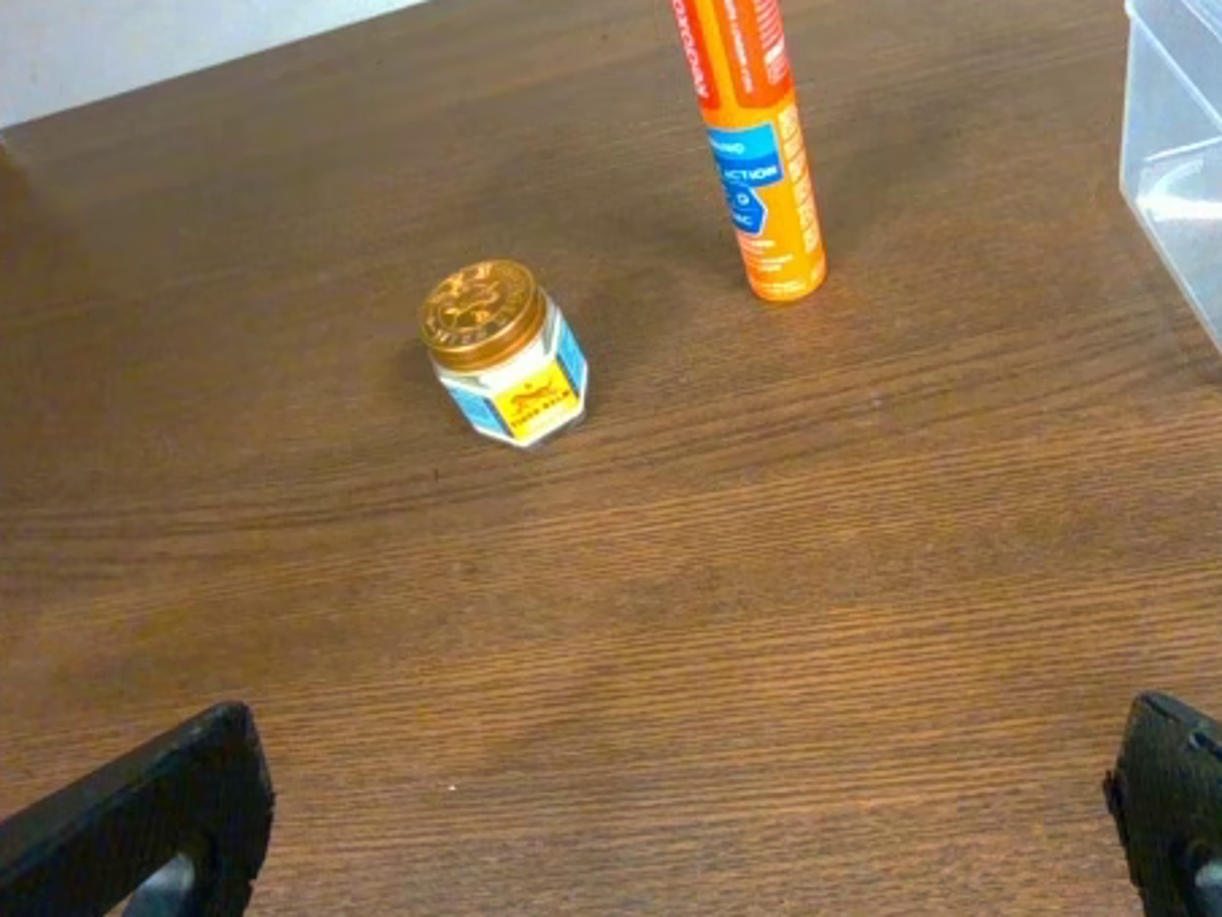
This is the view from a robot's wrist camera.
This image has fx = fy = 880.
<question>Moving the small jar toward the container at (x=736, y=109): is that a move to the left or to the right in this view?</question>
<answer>Right.</answer>
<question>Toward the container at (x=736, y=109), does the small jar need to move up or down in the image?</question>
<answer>Up.</answer>
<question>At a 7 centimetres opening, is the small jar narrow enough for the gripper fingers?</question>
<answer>Yes.</answer>
